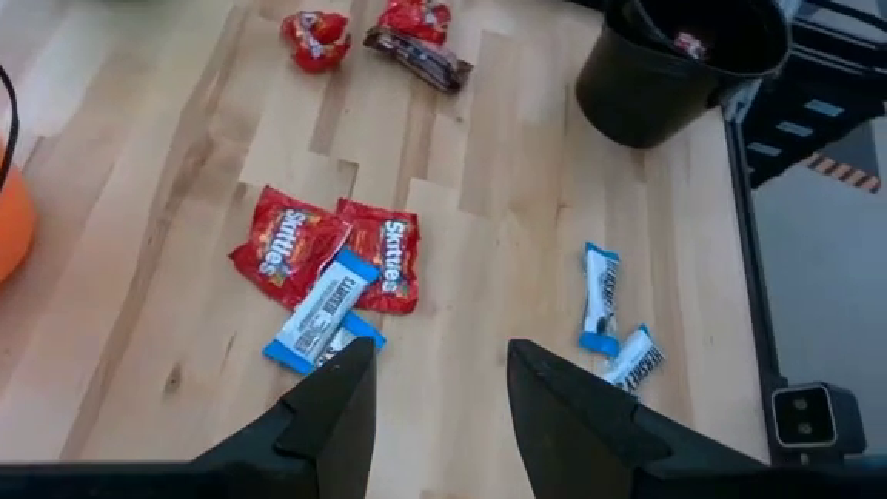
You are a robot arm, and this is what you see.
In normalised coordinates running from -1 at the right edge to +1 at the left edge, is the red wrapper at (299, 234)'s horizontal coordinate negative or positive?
Positive.
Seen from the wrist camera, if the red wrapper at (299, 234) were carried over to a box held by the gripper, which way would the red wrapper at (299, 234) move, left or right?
Right.
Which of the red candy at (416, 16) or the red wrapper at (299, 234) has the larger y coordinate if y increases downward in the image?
The red wrapper.
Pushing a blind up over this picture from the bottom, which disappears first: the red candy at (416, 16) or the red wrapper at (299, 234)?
The red wrapper.
